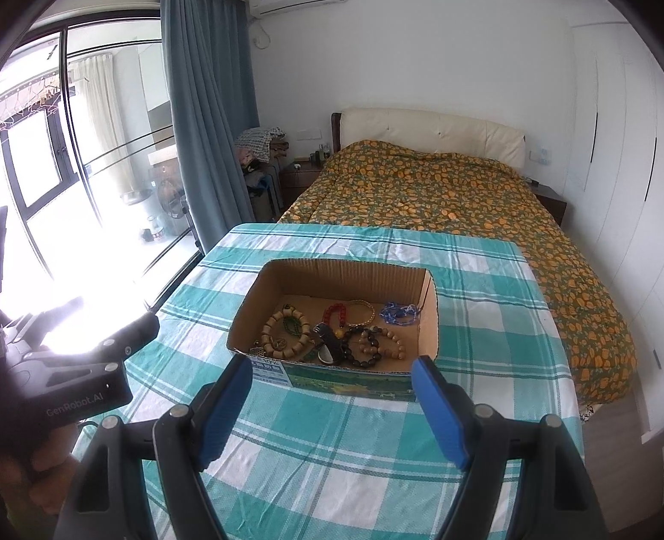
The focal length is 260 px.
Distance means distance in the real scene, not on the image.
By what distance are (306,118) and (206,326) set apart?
90.88 inches

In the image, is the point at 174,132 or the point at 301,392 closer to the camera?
the point at 301,392

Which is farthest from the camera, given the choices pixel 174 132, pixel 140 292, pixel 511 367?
pixel 140 292

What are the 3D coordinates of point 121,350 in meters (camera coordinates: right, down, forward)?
(-0.112, 0.040, 0.101)

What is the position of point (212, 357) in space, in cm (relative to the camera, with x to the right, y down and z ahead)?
(-21.4, 15.3, 41.7)

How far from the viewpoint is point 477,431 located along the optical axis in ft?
0.230

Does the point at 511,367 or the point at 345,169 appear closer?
the point at 511,367

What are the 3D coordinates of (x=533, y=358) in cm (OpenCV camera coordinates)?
(35.6, 14.9, 34.2)

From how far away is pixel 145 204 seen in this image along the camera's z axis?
227.9 centimetres

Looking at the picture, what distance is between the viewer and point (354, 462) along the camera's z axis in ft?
0.880

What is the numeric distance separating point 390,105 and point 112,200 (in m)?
2.945

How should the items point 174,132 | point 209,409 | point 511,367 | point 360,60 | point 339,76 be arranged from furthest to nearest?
1. point 339,76
2. point 360,60
3. point 174,132
4. point 511,367
5. point 209,409

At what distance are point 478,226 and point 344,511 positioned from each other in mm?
1393

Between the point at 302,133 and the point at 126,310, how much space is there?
216.3 centimetres

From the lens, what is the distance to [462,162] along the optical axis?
1774 mm

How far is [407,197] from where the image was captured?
61.61 inches

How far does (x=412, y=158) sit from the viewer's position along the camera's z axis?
185.6 centimetres

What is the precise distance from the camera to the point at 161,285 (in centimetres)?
171.2

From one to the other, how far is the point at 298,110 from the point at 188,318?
7.599ft

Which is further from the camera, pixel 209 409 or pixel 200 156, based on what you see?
pixel 200 156

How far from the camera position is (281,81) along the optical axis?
198.9cm

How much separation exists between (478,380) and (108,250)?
6.855 feet

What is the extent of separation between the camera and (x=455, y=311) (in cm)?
45.6
